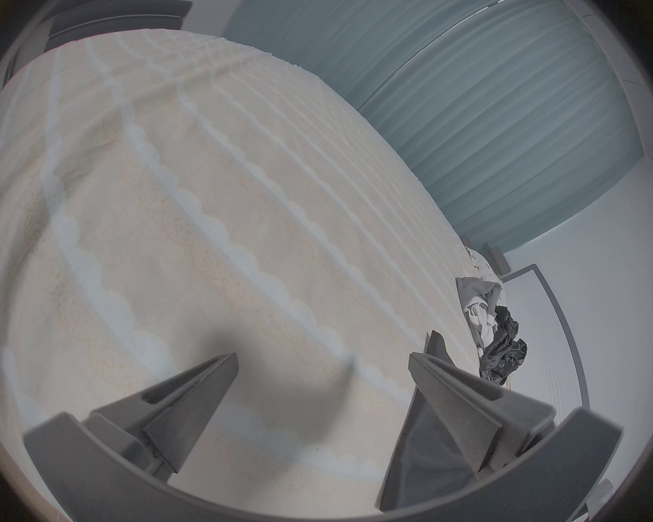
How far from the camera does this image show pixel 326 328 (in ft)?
0.445

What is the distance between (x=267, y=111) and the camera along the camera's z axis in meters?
0.232

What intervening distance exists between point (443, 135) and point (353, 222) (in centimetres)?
138.9

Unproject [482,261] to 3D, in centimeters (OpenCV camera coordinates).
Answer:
(100.7, -0.6, 99.6)

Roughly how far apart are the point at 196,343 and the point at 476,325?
578 mm

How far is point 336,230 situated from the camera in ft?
0.648

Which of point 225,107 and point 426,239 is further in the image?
point 426,239

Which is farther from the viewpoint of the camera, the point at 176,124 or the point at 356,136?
the point at 356,136

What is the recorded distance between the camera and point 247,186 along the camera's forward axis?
0.148 meters

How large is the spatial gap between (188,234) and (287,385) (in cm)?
11.2

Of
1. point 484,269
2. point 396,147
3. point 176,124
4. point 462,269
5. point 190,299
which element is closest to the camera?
point 190,299

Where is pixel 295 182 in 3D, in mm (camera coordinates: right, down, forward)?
(-33, -86, 193)

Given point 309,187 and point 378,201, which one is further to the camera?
point 378,201

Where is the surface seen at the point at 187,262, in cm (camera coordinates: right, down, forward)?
(-8.1, 0.1, 9.3)

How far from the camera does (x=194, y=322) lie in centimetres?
8.0

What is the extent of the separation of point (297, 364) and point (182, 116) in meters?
0.248

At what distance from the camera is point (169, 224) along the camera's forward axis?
93 millimetres

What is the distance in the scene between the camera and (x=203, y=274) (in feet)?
0.315

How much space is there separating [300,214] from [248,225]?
2.23 inches

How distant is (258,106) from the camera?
0.725 feet

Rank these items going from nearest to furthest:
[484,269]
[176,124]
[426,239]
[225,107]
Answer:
[176,124], [225,107], [426,239], [484,269]

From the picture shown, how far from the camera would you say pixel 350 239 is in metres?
0.207

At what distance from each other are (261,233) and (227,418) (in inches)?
4.80
